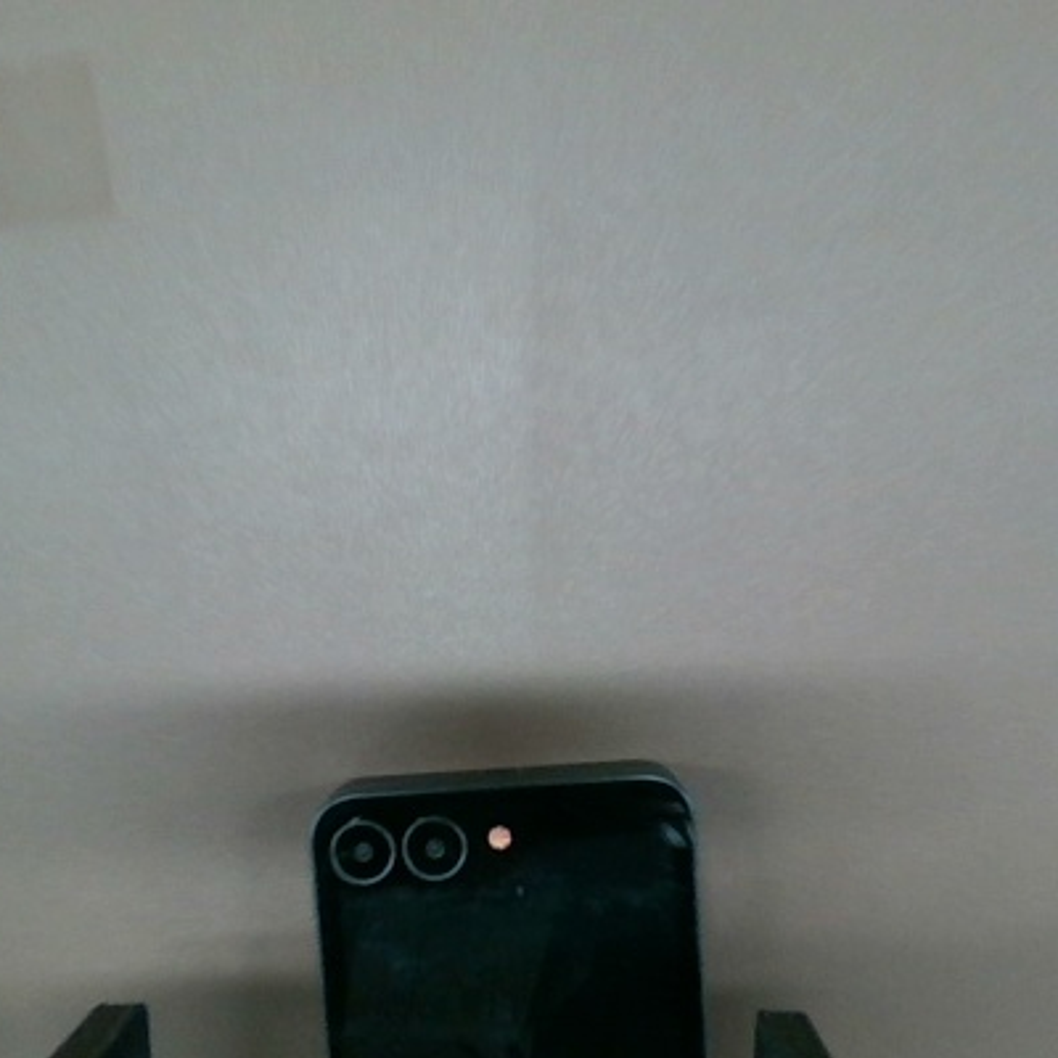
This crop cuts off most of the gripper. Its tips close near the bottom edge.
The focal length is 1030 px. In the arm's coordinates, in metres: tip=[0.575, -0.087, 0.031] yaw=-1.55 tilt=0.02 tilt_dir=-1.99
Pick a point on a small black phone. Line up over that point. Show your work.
Small black phone: at (506, 913)
Where the gripper would land: (459, 980)
Error right in the picture ≈ 0.009 m
Error up in the picture ≈ 0.012 m
Picture right, in the arm's axes = (cos(yaw), sin(yaw)) = (cos(-1.55), sin(-1.55)) = (0.021, -1.000)
Picture up, in the arm's axes = (-sin(yaw), cos(yaw)) = (1.000, 0.021)
Move = error right × picture right + error up × picture up = 0.009 × (0.021, -1.000) + 0.012 × (1.000, 0.021) = (0.012, -0.009) m
New position = tip + move = (0.575, -0.087) + (0.012, -0.009) = (0.587, -0.096) m
Distance to move = √(0.012² + (-0.009)²) = 0.015 m
Lined up already (within 0.02 m)? 0.015 < 0.02, so yes
